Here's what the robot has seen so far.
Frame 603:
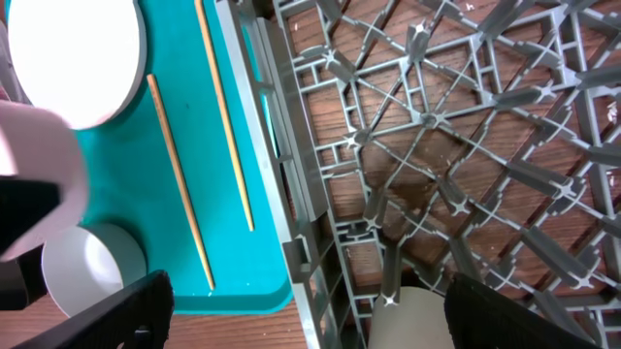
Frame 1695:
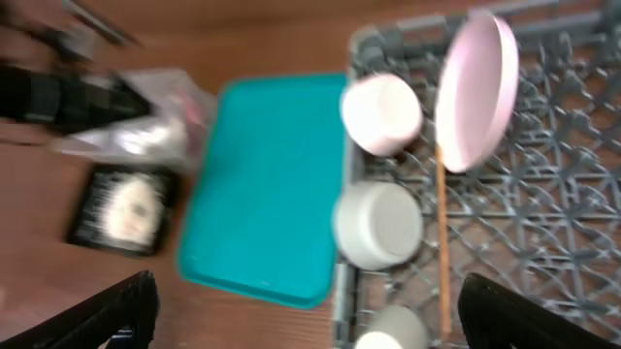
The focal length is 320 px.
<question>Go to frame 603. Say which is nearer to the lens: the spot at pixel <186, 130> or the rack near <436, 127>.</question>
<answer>The rack near <436, 127> is nearer.</answer>
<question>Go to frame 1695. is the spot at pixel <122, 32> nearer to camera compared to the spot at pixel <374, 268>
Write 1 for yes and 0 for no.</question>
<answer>0</answer>
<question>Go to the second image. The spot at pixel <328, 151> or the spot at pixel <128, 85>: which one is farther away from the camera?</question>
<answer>The spot at pixel <328, 151>, by depth.</answer>
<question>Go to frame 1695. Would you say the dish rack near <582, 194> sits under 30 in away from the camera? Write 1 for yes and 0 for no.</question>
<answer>1</answer>
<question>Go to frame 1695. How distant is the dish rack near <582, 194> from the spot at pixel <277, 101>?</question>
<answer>My estimate is 20.5 in.</answer>
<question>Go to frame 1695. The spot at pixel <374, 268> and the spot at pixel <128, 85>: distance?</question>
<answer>They're about 15.4 in apart.</answer>
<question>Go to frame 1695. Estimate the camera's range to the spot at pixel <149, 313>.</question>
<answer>The camera is 3.6 in from the spot at pixel <149, 313>.</answer>
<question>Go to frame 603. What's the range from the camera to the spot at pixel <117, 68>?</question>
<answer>Roughly 13.4 in.</answer>
